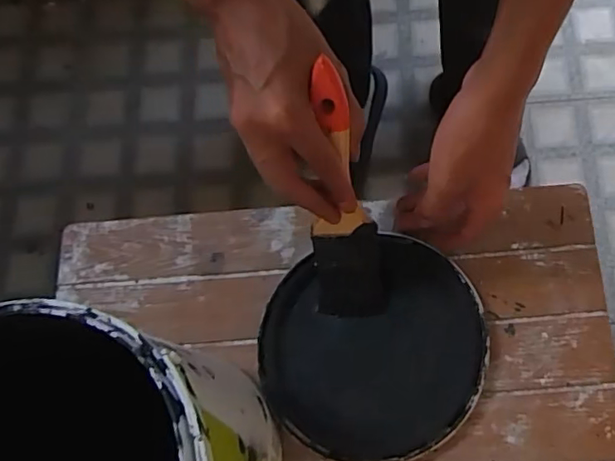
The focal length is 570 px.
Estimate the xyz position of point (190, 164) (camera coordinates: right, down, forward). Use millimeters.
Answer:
(-198, -116, 1077)

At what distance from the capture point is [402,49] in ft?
3.51

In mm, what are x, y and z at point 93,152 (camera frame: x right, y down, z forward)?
(-374, -138, 1129)

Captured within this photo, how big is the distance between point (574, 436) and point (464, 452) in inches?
3.34

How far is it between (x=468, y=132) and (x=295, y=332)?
21.3cm

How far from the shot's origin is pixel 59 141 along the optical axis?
1158 millimetres

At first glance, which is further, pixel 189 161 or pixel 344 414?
pixel 189 161

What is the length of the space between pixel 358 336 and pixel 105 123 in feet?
2.78

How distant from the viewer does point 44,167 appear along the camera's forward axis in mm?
1145

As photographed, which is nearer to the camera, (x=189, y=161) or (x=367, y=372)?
(x=367, y=372)

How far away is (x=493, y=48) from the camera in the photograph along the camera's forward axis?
0.34m

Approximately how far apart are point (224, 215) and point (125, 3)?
0.90m

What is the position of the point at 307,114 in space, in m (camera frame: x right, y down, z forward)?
(0.002, -0.072, 0.364)

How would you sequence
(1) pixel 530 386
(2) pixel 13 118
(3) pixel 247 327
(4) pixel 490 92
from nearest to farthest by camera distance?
1. (4) pixel 490 92
2. (1) pixel 530 386
3. (3) pixel 247 327
4. (2) pixel 13 118

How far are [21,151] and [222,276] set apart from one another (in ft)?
2.70

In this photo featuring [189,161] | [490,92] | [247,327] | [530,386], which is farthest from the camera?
[189,161]

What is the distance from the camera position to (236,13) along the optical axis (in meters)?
0.38

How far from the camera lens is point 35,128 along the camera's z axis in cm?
118.1

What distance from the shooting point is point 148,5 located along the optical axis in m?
1.22

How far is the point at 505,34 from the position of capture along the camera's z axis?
328mm

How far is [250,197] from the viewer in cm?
107.3

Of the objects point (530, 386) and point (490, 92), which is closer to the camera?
point (490, 92)

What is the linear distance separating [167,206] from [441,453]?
0.76 metres
